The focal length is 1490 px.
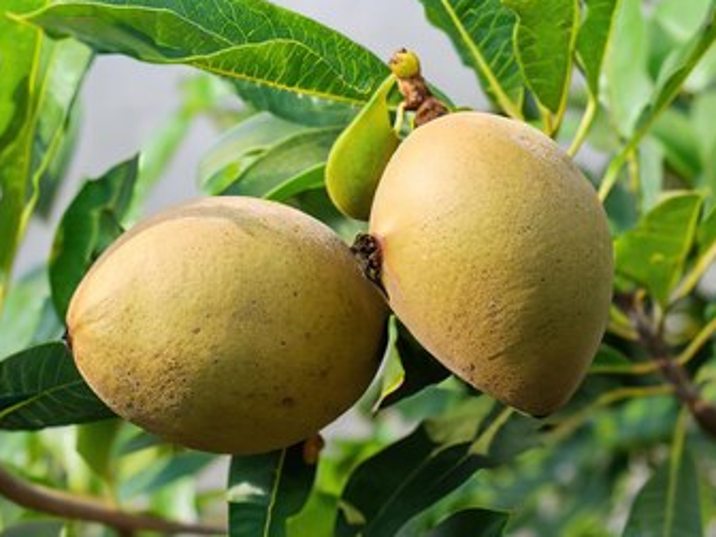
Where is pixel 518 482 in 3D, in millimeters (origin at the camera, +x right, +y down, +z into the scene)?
(145, 193, 1347)

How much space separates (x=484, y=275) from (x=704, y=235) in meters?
0.23

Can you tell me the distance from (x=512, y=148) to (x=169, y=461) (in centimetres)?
46

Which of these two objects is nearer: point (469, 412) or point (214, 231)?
point (214, 231)

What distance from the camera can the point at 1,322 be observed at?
2.80ft

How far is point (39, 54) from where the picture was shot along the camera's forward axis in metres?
0.62

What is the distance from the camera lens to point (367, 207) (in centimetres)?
51

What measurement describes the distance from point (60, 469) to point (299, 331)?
789 millimetres

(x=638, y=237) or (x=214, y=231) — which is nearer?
(x=214, y=231)

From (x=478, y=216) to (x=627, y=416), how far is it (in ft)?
2.80

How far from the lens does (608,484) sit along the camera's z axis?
133 cm

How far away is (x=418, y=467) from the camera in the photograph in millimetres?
604

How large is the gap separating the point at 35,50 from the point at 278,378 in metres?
0.23

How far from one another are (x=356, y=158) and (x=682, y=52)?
21 cm

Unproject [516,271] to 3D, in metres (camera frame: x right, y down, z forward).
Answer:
(0.05, 0.00, 0.43)

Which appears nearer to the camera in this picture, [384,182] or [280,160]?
[384,182]

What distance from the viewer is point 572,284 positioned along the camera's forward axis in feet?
1.44

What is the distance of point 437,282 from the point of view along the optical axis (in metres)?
0.44

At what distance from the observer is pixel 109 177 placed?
0.64 metres

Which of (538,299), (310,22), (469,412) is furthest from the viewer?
(469,412)

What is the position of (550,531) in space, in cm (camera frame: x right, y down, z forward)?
(17, 23, 133)

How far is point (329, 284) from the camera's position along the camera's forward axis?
462 mm

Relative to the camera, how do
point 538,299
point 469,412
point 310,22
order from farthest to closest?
point 469,412 > point 310,22 > point 538,299
